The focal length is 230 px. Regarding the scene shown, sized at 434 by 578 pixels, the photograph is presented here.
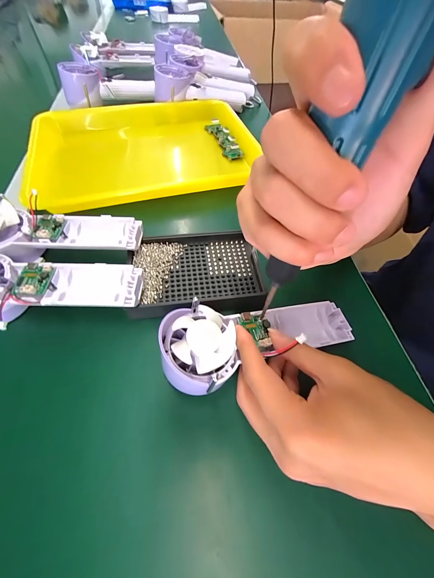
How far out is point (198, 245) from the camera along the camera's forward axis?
27.0 centimetres

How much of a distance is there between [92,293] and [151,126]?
14.73 inches

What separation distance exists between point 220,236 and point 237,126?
263mm

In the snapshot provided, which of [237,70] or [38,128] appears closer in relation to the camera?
[38,128]

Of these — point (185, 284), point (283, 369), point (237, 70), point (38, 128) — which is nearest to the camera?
point (283, 369)

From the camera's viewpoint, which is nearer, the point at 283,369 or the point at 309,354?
the point at 309,354

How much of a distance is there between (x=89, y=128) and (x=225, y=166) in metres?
0.25

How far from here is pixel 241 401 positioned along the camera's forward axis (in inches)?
6.81

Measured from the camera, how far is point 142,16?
80.7cm

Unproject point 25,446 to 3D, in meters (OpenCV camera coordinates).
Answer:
(-0.333, 0.274, 0.405)

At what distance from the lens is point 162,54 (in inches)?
20.77

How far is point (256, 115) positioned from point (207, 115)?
131 millimetres

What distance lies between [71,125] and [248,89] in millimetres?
359

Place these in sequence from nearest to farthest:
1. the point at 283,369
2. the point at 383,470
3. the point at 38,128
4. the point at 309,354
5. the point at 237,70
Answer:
the point at 383,470, the point at 309,354, the point at 283,369, the point at 38,128, the point at 237,70

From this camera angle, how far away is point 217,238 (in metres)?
0.27

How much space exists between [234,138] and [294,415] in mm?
419

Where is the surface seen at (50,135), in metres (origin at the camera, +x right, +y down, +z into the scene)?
(-0.273, -0.253, 0.382)

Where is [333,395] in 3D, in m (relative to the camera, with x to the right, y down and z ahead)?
(0.068, 0.063, 0.137)

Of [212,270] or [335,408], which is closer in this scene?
[335,408]

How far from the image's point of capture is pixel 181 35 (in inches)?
21.52

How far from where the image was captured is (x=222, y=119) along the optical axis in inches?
16.94

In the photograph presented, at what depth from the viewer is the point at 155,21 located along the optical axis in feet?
2.60

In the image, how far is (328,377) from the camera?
15.0cm
